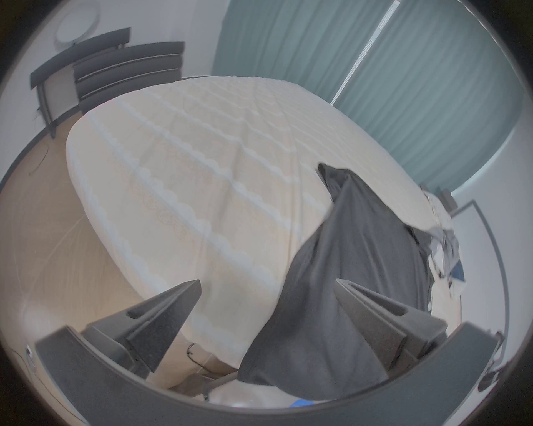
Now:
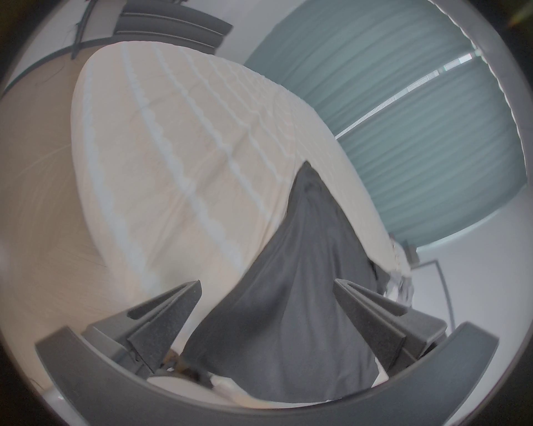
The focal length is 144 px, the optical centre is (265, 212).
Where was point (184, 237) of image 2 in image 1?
[217, 276]
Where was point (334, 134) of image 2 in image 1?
[329, 101]
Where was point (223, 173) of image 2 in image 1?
[231, 200]
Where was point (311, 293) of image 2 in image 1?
hidden
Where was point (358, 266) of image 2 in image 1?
[395, 236]
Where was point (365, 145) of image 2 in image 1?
[364, 101]
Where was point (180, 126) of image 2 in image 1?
[174, 170]
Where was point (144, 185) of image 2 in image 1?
[165, 243]
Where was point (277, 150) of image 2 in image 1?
[277, 149]
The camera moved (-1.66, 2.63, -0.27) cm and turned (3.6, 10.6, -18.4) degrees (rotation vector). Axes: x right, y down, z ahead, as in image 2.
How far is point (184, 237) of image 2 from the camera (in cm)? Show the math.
Same point in image 1: (217, 276)
Lens distortion: too large to triangulate
Depth by eye ≈ 11.7 cm
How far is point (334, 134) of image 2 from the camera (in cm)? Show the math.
Same point in image 1: (329, 101)
Lens distortion: too large to triangulate
Depth by eye ≈ 134.1 cm
